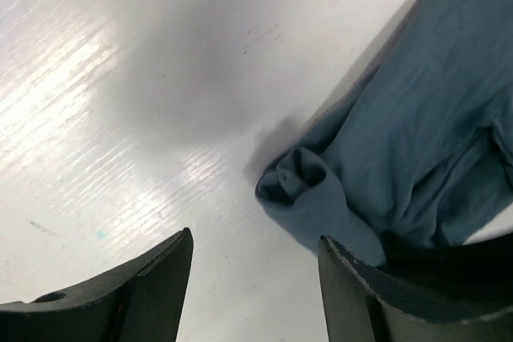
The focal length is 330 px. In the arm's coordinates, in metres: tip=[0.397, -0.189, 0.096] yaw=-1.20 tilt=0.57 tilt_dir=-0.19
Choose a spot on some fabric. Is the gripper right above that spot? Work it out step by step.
Fabric: at (430, 149)
Going straight down, the gripper lands at: (220, 181)
Error right in the picture ≈ 0.158 m
Error up in the picture ≈ 0.016 m
Picture right, in the arm's axes = (cos(yaw), sin(yaw)) = (cos(-1.20), sin(-1.20)) = (0.362, -0.932)
Picture up, in the arm's axes = (-sin(yaw), cos(yaw)) = (0.932, 0.362)
Move = error right * picture right + error up * picture up = 0.158 * (0.362, -0.932) + 0.016 * (0.932, 0.362) = (0.072, -0.141) m
Target = tip + move = (0.397, -0.189) + (0.072, -0.141) = (0.469, -0.330) m
Distance to move = sqrt(0.072^2 + (-0.141)^2) = 0.158 m
Lined up (within 0.02 m)? 0.158 >= 0.02, so no
